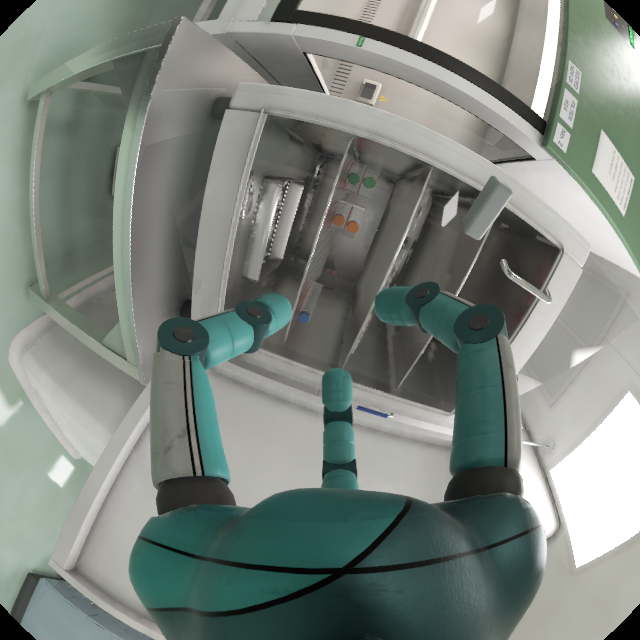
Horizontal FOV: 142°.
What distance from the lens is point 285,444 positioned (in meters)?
0.507

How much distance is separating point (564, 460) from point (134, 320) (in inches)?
69.53

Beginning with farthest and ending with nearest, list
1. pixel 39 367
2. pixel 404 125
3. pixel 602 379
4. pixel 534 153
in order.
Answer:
1. pixel 602 379
2. pixel 39 367
3. pixel 534 153
4. pixel 404 125

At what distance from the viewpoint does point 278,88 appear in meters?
0.326

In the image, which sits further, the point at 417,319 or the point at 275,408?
the point at 275,408

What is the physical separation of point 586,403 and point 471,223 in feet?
4.621

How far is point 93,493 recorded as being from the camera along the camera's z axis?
0.852ft

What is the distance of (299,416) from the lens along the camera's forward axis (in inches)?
22.33

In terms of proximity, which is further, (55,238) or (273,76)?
(55,238)

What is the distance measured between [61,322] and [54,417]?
60.2cm

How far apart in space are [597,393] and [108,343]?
1.934 m

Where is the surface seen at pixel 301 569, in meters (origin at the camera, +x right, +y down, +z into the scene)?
(-0.002, 0.024, 0.017)

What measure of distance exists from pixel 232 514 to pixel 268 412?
21.81 inches

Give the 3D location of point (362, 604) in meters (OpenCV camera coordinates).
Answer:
(0.004, 0.026, 0.013)

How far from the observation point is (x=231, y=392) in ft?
1.840

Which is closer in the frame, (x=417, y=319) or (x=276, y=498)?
(x=276, y=498)

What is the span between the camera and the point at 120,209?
32.8 cm

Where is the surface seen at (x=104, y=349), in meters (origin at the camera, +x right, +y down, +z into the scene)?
(-0.579, 0.079, 0.520)

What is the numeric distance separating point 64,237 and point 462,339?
1291mm

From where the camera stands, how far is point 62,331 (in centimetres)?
68.4

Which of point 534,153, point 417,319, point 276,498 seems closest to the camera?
point 276,498

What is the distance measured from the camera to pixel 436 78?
320 mm

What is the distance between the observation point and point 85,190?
66.0 cm
